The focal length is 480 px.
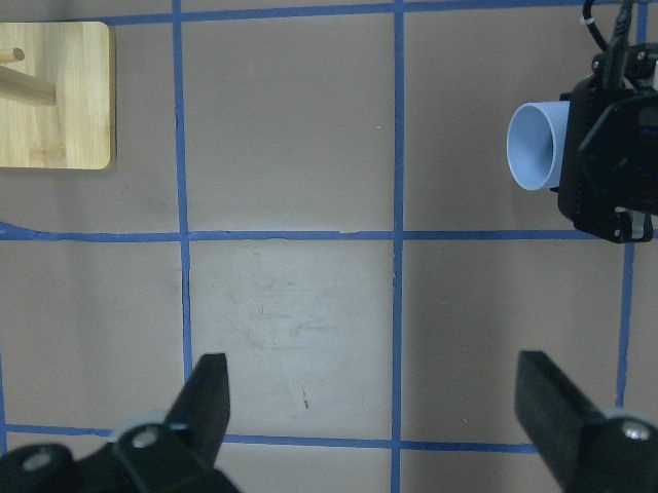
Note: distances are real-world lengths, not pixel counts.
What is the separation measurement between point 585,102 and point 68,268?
0.551 m

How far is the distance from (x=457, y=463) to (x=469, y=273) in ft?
0.712

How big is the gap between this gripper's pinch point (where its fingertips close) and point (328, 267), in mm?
374

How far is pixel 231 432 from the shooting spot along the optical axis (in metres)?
0.561

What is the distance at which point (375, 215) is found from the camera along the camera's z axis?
0.522 metres

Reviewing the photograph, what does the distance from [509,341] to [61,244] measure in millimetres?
519

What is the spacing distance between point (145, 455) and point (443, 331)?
0.464 m

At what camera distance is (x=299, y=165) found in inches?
20.65

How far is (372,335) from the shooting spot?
21.07 inches

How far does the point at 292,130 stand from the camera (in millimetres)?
522

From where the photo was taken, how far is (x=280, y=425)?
0.555m

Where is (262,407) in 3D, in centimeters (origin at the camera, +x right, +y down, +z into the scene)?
(-8.6, 18.8, 55.5)

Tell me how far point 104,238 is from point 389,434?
395mm

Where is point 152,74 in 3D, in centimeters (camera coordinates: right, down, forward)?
(-20.4, -18.8, 52.9)

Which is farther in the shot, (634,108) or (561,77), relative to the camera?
(561,77)

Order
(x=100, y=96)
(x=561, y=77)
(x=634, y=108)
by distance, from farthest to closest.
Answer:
(x=100, y=96) > (x=561, y=77) > (x=634, y=108)

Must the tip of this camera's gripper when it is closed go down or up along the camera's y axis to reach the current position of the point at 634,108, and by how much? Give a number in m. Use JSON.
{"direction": "up", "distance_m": 0.122}

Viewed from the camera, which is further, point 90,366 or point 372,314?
point 90,366

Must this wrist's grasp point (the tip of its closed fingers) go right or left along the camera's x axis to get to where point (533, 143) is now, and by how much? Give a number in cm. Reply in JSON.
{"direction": "right", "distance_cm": 16.6}

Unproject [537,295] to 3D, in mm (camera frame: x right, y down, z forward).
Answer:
(214, 54, 515)

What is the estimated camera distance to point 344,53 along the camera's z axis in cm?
50.9

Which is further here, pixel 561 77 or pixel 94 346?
pixel 94 346

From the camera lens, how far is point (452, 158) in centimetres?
50.9

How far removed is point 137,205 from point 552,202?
454 millimetres

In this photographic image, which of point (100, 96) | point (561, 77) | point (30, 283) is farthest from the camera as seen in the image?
point (30, 283)

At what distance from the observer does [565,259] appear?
50.9cm

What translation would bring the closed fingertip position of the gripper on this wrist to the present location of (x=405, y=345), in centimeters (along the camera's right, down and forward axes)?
(6.4, 7.3, 37.4)
